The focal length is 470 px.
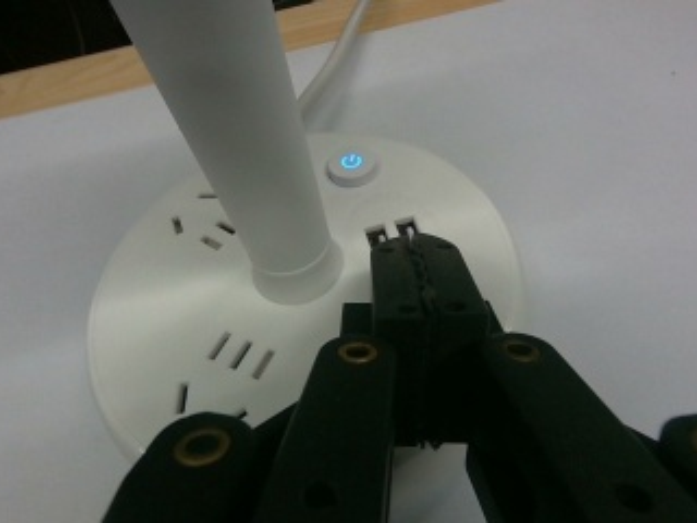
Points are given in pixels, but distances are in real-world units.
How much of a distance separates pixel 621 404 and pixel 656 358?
0.018 metres

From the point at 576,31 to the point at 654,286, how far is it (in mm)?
150

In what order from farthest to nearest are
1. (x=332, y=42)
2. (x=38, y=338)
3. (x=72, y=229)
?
(x=332, y=42) > (x=72, y=229) > (x=38, y=338)

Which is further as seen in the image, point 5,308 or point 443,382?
point 5,308

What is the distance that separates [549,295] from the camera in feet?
0.473

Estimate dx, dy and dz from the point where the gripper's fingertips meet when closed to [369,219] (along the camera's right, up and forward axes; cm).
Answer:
(-0.8, 2.0, 2.1)

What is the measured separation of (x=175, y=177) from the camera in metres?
0.206

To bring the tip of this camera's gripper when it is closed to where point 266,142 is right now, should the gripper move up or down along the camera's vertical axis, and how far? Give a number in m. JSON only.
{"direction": "up", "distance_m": 0.030}

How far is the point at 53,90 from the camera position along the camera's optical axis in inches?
12.16

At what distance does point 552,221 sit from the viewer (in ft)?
0.529

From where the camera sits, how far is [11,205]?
8.33 inches

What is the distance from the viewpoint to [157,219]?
14.7 centimetres

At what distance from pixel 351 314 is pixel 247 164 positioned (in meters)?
0.035

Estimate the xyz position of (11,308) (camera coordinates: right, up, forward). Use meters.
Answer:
(-0.122, -0.017, 0.176)

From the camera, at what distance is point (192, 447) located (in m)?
0.058

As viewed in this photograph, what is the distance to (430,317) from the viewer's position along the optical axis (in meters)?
0.076

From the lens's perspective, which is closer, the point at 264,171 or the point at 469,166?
the point at 264,171

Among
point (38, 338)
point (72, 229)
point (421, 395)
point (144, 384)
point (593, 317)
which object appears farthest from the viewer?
point (72, 229)

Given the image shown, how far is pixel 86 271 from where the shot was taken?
181mm

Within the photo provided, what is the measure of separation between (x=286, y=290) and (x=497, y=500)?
0.069 m

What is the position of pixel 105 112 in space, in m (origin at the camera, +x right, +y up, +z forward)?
(-0.124, 0.077, 0.246)

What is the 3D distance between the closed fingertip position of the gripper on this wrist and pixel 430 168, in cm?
4.8

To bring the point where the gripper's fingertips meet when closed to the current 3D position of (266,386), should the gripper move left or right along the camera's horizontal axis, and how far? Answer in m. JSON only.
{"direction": "left", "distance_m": 0.032}

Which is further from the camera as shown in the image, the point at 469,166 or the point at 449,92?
the point at 449,92

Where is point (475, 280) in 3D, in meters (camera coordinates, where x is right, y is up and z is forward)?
(0.032, -0.005, 0.118)

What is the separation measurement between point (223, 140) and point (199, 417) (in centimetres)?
4.9

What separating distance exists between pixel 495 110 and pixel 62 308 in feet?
0.613
